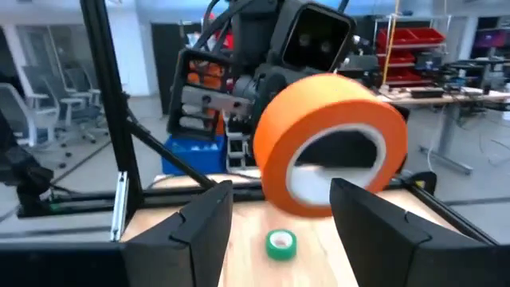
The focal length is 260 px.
A gripper starting at the camera moves straight at a fixed speed. Which of the orange tape roll at (324,106) or the green roll at (280,238) takes less time to reach?
Answer:
The orange tape roll.
If objects were handed over in order from the top of the image to the bottom, which of the green roll at (280,238) or the orange tape roll at (324,106) would be handed over first?
Answer:
The orange tape roll.
